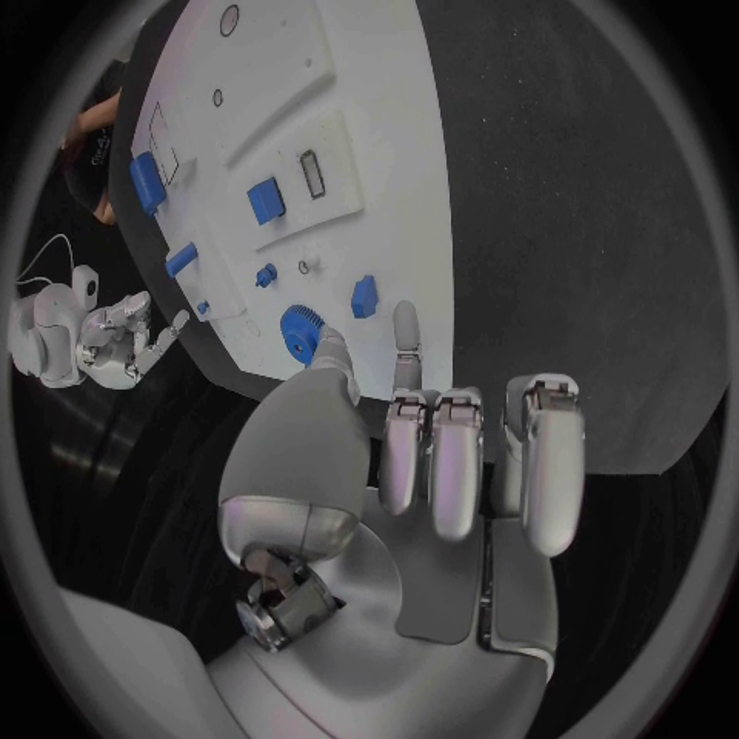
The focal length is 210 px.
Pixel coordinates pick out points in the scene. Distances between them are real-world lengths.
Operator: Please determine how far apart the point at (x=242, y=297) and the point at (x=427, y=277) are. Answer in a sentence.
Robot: The segment joining the point at (x=242, y=297) and the point at (x=427, y=277) has a length of 0.215 m.
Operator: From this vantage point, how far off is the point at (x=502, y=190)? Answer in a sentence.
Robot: Seen from the camera, the point at (x=502, y=190) lies at a depth of 0.089 m.
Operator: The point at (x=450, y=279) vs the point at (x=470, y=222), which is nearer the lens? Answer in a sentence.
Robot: Checking the point at (x=450, y=279) against the point at (x=470, y=222), the one with less depth is the point at (x=470, y=222).
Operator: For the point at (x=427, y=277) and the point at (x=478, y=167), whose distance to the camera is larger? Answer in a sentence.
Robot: For the point at (x=427, y=277) versus the point at (x=478, y=167), the deeper object is the point at (x=427, y=277).
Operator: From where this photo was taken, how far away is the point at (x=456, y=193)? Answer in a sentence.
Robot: From the lens, the point at (x=456, y=193) is about 0.100 m away.
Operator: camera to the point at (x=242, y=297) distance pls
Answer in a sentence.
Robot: From the viewpoint of this photo, the point at (x=242, y=297) is 0.225 m away.
